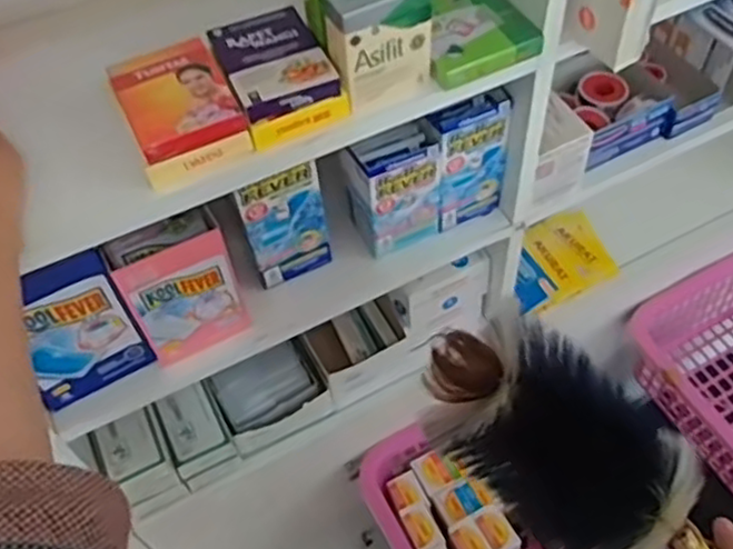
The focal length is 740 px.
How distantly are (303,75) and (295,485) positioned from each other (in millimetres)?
983

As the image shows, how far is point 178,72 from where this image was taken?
1.756 ft

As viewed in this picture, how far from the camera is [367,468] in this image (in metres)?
0.959

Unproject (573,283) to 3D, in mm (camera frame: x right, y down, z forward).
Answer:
(272, 12, 961)

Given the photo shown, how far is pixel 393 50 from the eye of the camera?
538 millimetres

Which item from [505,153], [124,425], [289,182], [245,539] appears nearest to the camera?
[289,182]

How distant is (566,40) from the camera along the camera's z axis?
0.595m

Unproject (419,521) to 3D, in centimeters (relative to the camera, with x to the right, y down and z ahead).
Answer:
(6.6, 30.1, 90.3)

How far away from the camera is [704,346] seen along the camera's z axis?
1.158 metres

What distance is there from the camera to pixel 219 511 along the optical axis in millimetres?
1313

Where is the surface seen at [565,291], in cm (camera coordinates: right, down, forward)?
(26.1, 2.2, 95.9)

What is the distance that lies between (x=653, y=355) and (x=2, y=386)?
0.843 m

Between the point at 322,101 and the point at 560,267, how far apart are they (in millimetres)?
531

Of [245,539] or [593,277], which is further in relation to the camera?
[245,539]

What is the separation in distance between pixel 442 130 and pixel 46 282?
0.341m

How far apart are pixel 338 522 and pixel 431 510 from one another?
1.696ft

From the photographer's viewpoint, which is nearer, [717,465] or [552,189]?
[552,189]

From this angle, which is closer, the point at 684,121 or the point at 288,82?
the point at 288,82

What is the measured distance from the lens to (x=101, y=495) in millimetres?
365

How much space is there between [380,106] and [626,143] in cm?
35.5

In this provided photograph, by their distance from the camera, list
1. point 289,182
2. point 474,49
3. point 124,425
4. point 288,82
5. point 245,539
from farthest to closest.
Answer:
point 245,539, point 124,425, point 289,182, point 474,49, point 288,82

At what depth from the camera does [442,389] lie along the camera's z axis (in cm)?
46.9

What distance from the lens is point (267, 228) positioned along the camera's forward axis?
67.1 centimetres
